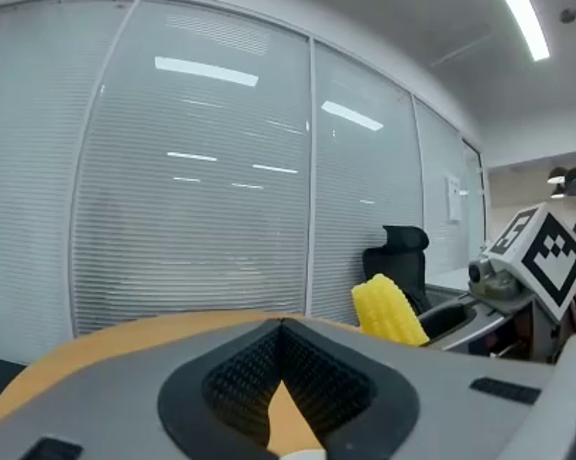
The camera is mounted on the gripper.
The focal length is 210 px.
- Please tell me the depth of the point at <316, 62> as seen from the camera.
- 108 centimeters
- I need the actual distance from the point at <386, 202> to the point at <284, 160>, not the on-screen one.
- 74 centimeters
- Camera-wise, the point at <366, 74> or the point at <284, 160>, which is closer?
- The point at <284, 160>
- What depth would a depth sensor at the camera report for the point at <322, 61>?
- 110 centimeters
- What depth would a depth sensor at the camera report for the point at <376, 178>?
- 127 centimeters
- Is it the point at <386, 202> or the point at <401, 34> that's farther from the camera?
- The point at <401, 34>
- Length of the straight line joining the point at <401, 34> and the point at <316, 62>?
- 148 centimeters
